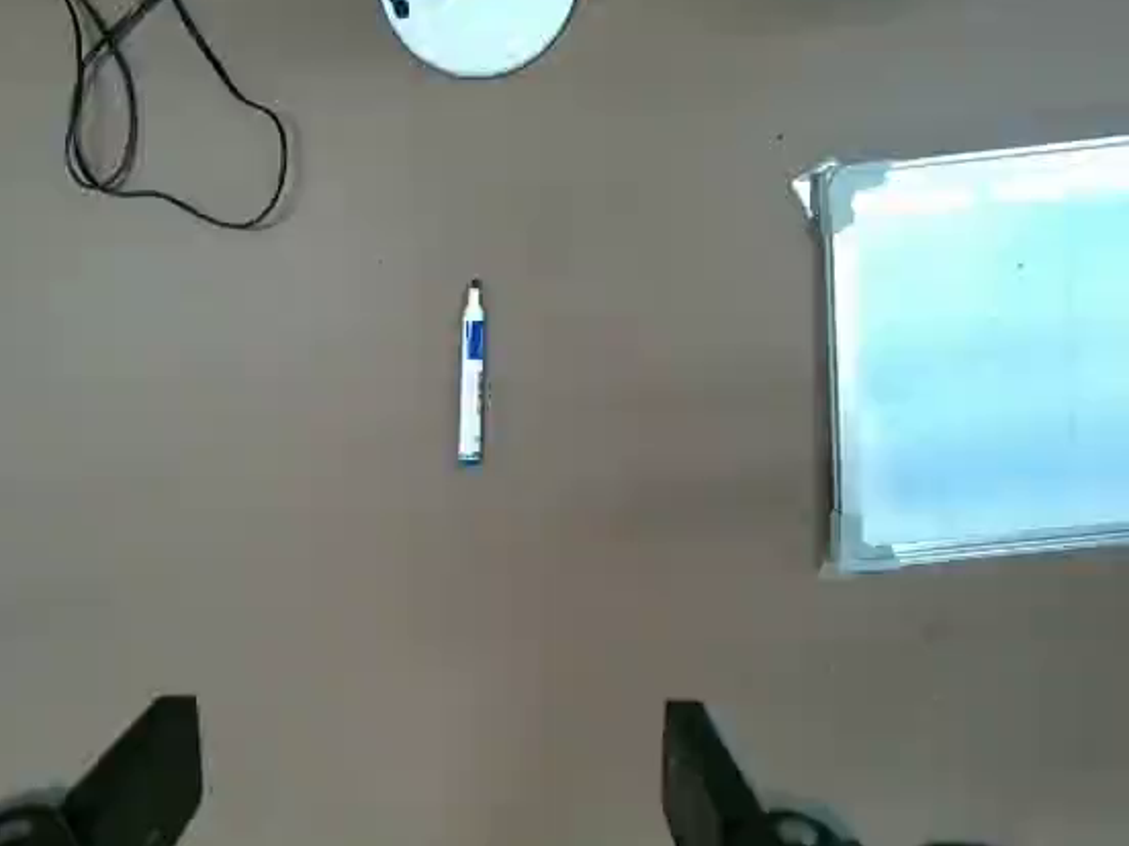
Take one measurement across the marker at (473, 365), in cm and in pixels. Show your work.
Actual size ~ 13.6 cm
Edge pixels: (470, 465), (476, 281)
Size in pixels = sqrt((476 - 470)**2 + (465 - 281)**2) = 184 px
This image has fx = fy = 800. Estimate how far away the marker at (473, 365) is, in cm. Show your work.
Distance = focal length * actual size / size in pixels = 800 * 13.6 / 184 = 59.1 cm
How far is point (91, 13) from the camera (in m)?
0.56
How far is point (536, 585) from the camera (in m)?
0.62
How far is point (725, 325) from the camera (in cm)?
58.2
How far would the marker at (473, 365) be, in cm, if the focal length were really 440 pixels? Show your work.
Distance = focal length * actual size / size in pixels = 440 * 13.6 / 184 = 32.5 cm
